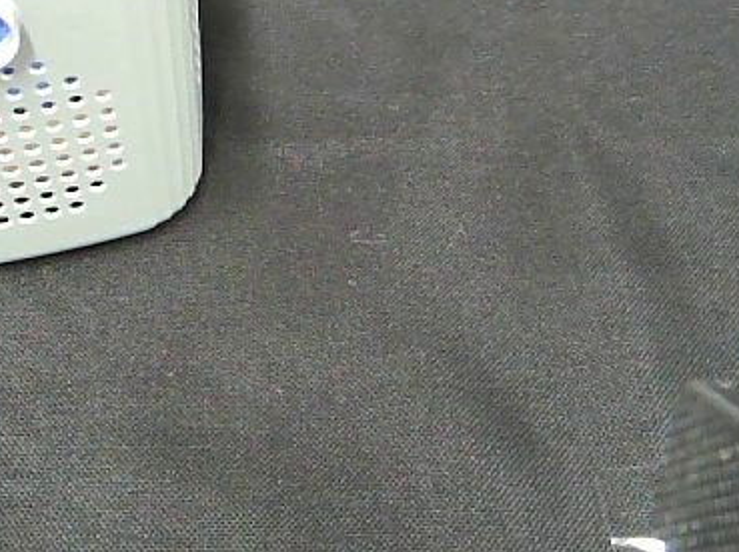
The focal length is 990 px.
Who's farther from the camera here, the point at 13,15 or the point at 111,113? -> The point at 111,113
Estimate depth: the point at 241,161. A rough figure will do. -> 47 centimeters
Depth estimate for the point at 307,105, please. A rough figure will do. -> 50 centimeters
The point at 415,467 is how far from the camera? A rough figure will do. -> 39 centimeters
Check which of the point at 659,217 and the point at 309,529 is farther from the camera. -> The point at 659,217
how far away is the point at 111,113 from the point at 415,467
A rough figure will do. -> 18 centimeters
